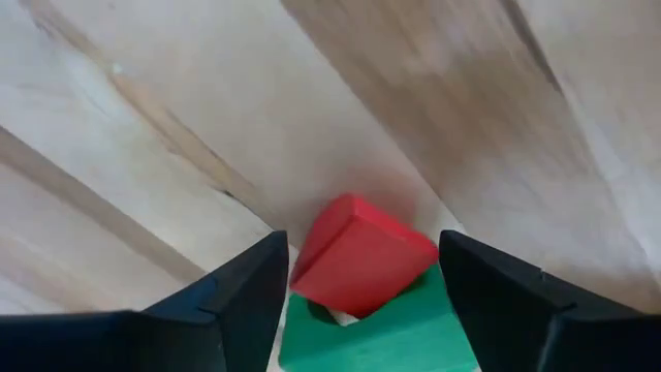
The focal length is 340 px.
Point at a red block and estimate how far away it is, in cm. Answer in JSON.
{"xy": [366, 256], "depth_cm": 9.7}
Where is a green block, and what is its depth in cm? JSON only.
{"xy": [409, 339], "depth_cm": 10.0}
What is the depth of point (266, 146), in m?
0.105
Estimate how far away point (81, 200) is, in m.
0.119
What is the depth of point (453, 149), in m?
0.103
